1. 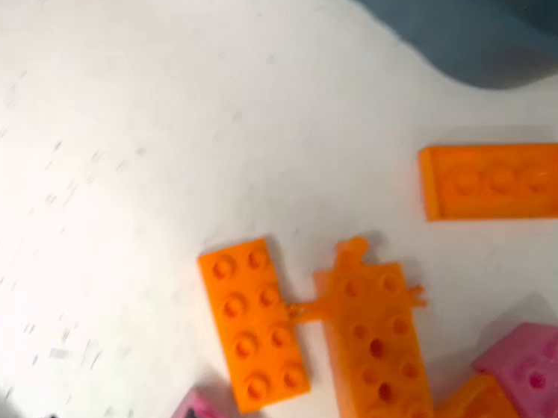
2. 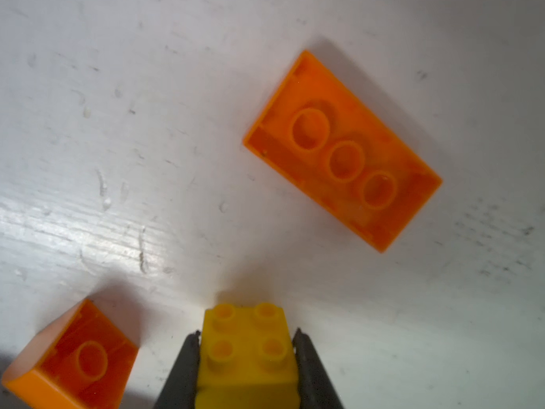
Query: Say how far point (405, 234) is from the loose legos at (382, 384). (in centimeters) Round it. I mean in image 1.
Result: 6 cm.
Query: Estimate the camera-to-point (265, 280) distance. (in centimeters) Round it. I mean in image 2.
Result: 11 cm.
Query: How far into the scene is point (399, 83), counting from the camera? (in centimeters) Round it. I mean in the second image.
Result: 10 cm.
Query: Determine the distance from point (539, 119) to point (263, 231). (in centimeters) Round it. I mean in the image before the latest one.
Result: 14 cm.
